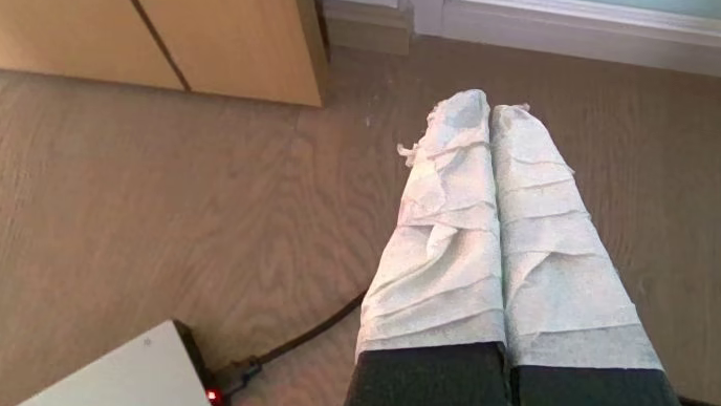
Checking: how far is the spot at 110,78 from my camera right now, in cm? Roughly 78.3 cm from the viewpoint.
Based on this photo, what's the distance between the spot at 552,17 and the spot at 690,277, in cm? I'd say 32.3 cm.
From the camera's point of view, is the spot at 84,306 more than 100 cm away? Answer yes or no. No.
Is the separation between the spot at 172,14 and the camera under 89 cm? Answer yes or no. Yes.
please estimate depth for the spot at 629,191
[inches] Its depth is about 28.8 in.
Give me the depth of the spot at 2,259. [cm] About 75.6 cm from the camera.
